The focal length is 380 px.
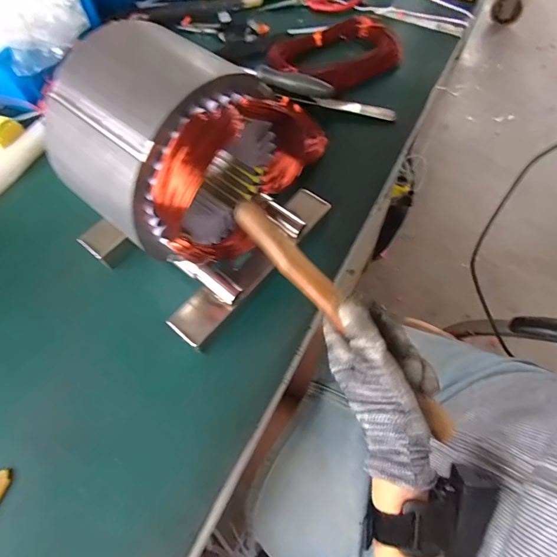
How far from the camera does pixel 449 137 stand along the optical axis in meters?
1.411

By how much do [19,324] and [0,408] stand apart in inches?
3.32

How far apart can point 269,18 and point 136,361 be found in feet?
1.793

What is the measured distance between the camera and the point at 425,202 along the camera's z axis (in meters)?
1.202

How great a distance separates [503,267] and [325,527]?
105.2cm

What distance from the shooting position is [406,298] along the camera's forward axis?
113.9cm

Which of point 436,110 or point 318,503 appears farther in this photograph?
point 436,110

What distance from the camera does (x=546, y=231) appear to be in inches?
46.45

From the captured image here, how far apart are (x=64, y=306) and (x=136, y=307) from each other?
77 millimetres

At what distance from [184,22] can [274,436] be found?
2.056ft

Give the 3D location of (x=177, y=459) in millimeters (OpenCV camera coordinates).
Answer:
(-86, 155, 327)

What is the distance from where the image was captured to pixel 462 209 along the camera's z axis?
3.969 feet

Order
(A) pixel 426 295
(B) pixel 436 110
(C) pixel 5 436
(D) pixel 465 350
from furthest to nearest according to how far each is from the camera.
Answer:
(B) pixel 436 110 → (A) pixel 426 295 → (D) pixel 465 350 → (C) pixel 5 436

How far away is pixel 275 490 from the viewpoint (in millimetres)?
456

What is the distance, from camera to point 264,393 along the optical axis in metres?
0.371

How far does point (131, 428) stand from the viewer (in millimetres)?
344

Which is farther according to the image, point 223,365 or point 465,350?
point 465,350

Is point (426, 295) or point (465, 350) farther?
point (426, 295)

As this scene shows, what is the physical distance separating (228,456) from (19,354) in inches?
9.08

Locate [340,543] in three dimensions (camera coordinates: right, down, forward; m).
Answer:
(0.066, 0.284, 0.408)

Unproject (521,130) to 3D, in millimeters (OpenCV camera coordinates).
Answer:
(863, -524, 1352)

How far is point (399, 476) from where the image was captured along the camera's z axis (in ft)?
0.829

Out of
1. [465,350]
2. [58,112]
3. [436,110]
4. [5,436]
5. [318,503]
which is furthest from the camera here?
[436,110]
